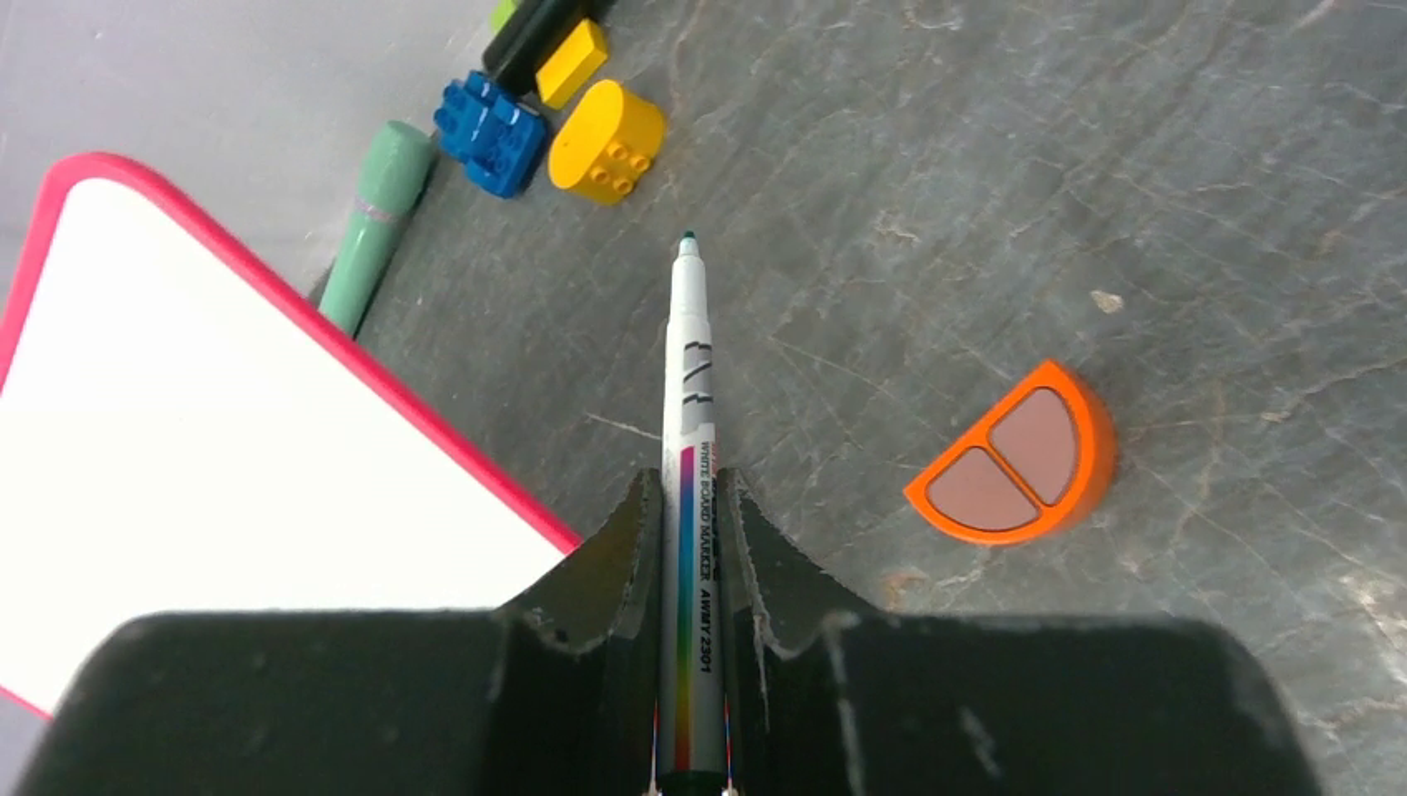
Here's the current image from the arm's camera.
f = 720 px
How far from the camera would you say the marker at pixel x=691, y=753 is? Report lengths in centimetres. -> 9.4 cm
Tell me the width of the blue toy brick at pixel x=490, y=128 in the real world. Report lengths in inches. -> 2.2 in
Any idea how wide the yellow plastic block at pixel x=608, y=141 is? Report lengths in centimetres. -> 5.0 cm
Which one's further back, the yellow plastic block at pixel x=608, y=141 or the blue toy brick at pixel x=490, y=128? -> The blue toy brick
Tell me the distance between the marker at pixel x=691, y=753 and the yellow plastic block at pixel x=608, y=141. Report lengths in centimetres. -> 33.0 cm
